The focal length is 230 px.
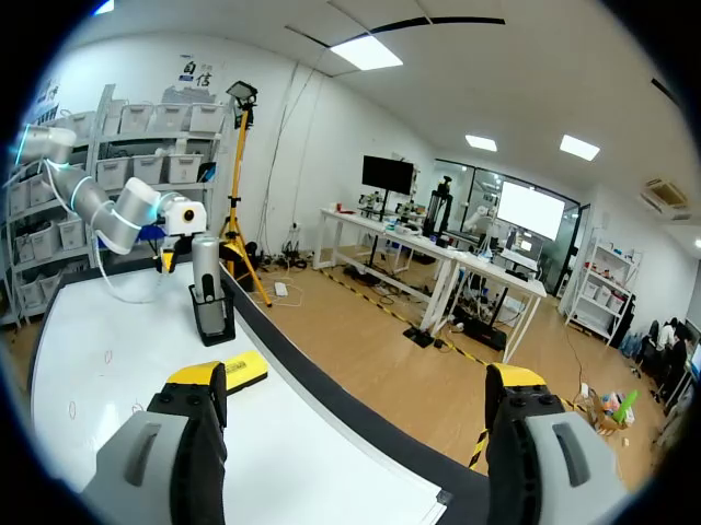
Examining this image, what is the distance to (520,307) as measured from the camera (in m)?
2.276

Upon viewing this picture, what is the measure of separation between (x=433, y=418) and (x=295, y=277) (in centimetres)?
199.3

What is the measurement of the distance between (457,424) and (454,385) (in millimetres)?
356

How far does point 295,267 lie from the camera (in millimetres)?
2779

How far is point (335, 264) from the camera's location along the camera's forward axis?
313.1 cm

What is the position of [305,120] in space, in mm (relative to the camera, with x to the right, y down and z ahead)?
(-667, -1916, 2521)

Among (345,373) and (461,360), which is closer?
(345,373)

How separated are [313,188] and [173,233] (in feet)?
9.622

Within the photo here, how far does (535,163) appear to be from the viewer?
11.080 ft

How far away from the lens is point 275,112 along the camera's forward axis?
7.163 ft

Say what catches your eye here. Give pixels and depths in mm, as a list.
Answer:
- eraser (236, 373): 292 mm

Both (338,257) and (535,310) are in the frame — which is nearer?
(535,310)

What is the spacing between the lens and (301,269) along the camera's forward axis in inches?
108.83

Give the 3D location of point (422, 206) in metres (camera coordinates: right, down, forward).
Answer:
(1.670, -1.559, 5.544)

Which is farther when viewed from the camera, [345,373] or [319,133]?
[319,133]

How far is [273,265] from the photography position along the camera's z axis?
269.1 centimetres

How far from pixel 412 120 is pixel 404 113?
14.56 inches

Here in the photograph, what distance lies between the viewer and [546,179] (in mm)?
3697
